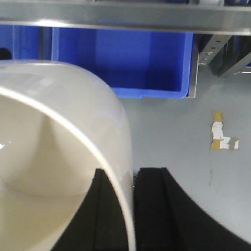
[request] Tell me if the white bin seen at 42,157 is nearer to the camera than 0.09 m.
(A) No
(B) Yes
[reply] A
[request] depth from camera for the spot at pixel 170,120
(A) 0.636 m
(B) 0.221 m
(C) 0.375 m
(D) 1.080 m
[reply] D
[request] Report the depth value at the spot at pixel 40,180.
(A) 0.087 m
(B) 0.176 m
[reply] B
